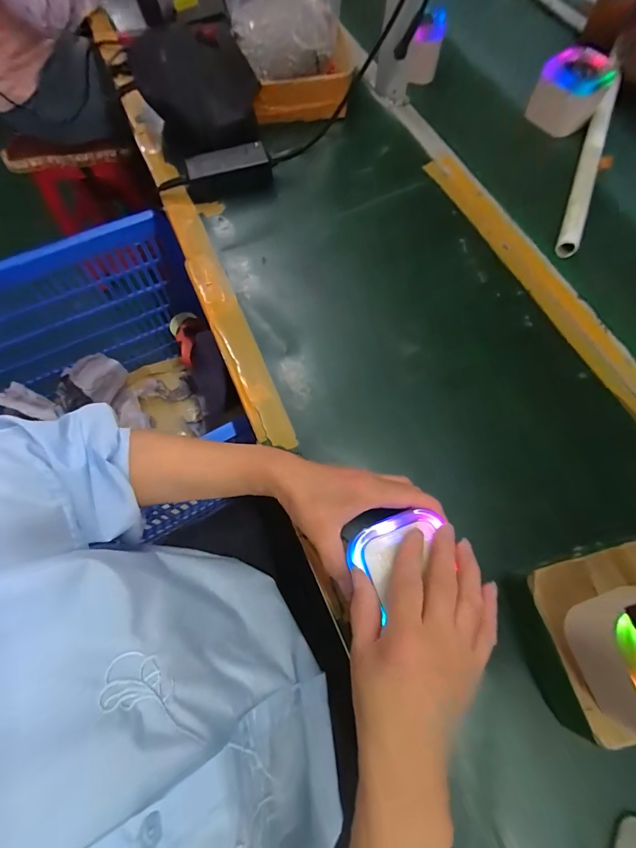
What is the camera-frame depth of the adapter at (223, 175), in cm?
53.7
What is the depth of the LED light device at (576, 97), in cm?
59.0
